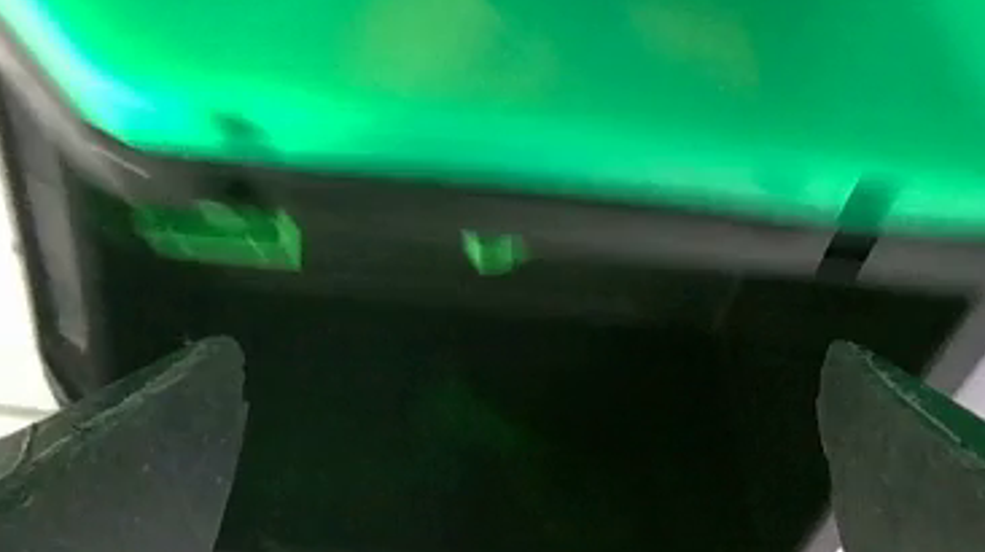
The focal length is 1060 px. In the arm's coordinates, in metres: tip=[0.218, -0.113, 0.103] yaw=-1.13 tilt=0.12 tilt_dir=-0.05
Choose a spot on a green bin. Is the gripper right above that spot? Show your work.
Green bin: at (571, 49)
Spot straight below the gripper: (517, 9)
Gap right in the picture ≈ 0.008 m
Gap up in the picture ≈ 0.027 m, after correcting for the viewing angle (in raw pixels, the point is below the landing spot)
Picture right, in the arm's axes = (cos(yaw), sin(yaw)) = (cos(-1.13), sin(-1.13)) = (0.427, -0.904)
Picture up, in the arm's axes = (-sin(yaw), cos(yaw)) = (0.904, 0.427)
Move = gap right × picture right + gap up × picture up = 0.008 × (0.427, -0.904) + 0.027 × (0.904, 0.427) = (0.028, 0.004) m
Goal = tip + move = (0.218, -0.113) + (0.028, 0.004) = (0.246, -0.109) m
Length of the move = √(0.028² + 0.004²) = 0.028 m
Lined up (within 0.02 m)? 0.028 ≥ 0.02, so no
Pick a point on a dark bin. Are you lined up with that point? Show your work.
Dark bin: at (491, 426)
Spot straight below the gripper: (517, 9)
Gap right in the picture ≈ -0.011 m
Gap up in the picture ≈ -0.094 m
Picture right, in the arm's axes = (cos(yaw), sin(yaw)) = (cos(-1.13), sin(-1.13)) = (0.427, -0.904)
Picture up, in the arm's axes = (-sin(yaw), cos(yaw)) = (0.904, 0.427)
Move = gap right × picture right + gap up × picture up = -0.011 × (0.427, -0.904) + (-0.094) × (0.904, 0.427) = (-0.090, -0.030) m
Goal = tip + move = (0.218, -0.113) + (-0.090, -0.030) = (0.128, -0.143) m
Length of the move = √((-0.090)² + (-0.030)²) = 0.095 m
Lined up (within 0.02 m)? 0.095 ≥ 0.02, so no
